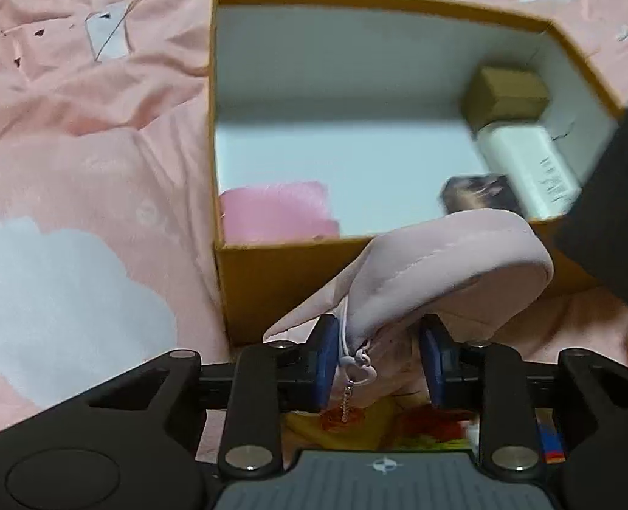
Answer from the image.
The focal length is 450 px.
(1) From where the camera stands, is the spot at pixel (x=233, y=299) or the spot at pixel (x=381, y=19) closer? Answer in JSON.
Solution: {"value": "spot at pixel (x=233, y=299)"}
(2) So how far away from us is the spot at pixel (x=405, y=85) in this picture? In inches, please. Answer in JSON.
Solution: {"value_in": 15.1}
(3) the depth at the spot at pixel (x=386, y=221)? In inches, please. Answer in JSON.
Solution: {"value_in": 12.8}
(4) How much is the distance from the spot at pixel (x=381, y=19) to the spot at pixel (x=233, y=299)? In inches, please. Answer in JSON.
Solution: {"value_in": 9.7}
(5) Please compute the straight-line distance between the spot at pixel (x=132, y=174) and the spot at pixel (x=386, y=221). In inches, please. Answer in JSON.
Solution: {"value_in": 7.1}
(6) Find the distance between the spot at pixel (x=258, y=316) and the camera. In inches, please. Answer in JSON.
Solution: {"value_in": 9.0}
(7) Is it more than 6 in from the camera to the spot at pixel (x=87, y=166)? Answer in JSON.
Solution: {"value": true}
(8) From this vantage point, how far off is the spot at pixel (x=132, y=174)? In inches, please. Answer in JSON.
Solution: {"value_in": 10.2}
